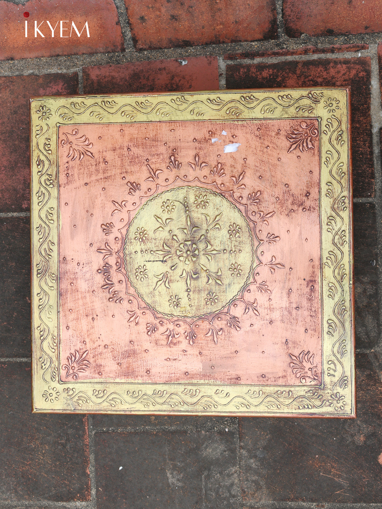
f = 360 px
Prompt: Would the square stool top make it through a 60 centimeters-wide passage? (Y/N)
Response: Y.

